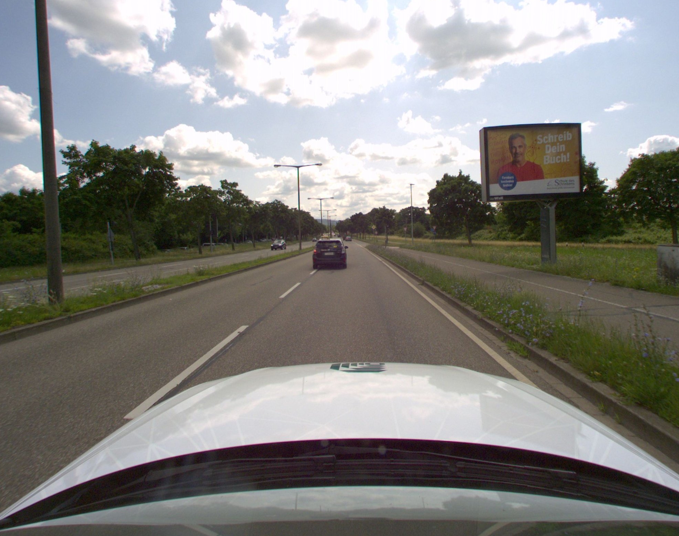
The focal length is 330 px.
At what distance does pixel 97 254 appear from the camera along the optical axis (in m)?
33.1

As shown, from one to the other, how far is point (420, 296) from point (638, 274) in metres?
5.40

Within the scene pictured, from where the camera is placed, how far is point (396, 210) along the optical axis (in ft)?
228

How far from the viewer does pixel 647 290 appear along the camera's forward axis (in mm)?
7013

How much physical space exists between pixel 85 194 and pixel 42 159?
74.8 feet

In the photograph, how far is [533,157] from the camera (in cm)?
1206

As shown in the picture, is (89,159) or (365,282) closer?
(365,282)

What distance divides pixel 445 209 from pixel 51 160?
4707 centimetres

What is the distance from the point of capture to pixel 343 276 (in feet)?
44.8

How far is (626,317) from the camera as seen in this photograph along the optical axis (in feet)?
17.0

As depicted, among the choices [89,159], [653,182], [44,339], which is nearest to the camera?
[44,339]

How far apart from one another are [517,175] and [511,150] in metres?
0.95

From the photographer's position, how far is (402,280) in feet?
38.9

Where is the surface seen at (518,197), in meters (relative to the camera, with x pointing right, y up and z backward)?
(6.76, 2.62, -12.08)

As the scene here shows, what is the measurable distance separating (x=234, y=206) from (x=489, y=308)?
54.3 metres

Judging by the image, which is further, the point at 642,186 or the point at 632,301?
the point at 642,186

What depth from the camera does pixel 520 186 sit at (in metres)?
12.2

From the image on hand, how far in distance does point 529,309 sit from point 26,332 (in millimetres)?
7992

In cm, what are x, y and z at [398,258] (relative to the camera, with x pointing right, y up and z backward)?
(324, 55, -1788)

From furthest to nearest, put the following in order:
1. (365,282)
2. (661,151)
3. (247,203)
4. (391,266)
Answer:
(247,203)
(661,151)
(391,266)
(365,282)

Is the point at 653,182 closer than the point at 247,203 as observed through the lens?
Yes

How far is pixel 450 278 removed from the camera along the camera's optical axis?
29.0 ft

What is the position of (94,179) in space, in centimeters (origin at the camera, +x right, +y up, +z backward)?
(-2061, 747, -2850)
